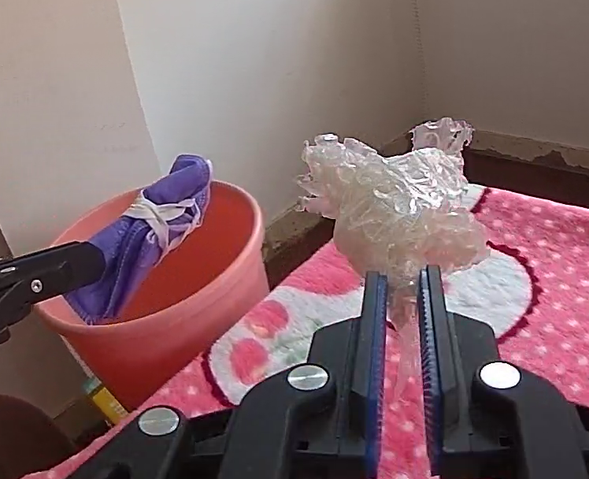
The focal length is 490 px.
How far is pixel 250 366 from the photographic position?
1.032 feet

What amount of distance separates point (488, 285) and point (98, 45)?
1.932ft

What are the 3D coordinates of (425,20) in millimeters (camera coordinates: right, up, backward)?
(396, 683, -1366)

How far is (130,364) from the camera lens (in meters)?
0.35

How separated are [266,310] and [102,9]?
508 mm

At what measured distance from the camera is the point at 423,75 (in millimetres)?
1494

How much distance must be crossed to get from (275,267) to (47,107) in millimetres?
762

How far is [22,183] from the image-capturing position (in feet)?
1.96

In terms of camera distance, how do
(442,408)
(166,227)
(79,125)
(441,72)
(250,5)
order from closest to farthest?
(442,408)
(166,227)
(79,125)
(250,5)
(441,72)

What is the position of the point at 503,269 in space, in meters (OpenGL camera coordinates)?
(0.153, -0.026, -0.336)

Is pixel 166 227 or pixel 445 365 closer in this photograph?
pixel 445 365

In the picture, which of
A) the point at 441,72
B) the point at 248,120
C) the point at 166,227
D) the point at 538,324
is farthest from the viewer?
the point at 441,72

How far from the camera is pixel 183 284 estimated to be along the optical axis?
54.5 centimetres

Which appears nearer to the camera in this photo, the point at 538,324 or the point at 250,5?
the point at 538,324

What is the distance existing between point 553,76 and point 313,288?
118.1 centimetres

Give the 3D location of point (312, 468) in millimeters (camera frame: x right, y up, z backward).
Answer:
(1, -38, -75)

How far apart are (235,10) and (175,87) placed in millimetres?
223

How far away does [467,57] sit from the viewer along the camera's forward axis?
1.33 metres

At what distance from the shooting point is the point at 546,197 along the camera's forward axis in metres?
1.22

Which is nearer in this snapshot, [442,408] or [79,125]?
[442,408]

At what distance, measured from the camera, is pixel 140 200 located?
23.1 centimetres

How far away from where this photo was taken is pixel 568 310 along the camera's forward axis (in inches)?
11.33

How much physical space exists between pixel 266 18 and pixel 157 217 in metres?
0.96
